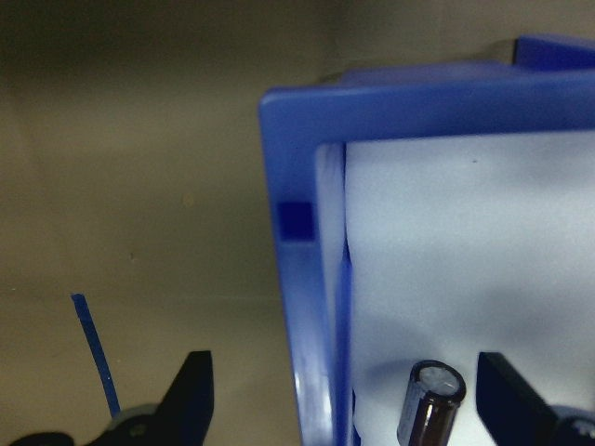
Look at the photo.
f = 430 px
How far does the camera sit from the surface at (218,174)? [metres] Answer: 0.247 m
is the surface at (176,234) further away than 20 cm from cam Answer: yes
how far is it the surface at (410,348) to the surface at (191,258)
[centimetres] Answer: 14.4 cm
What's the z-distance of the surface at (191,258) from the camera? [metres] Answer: 0.273 m
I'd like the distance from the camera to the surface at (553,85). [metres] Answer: 0.084 m
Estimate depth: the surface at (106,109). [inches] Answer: 9.4 in
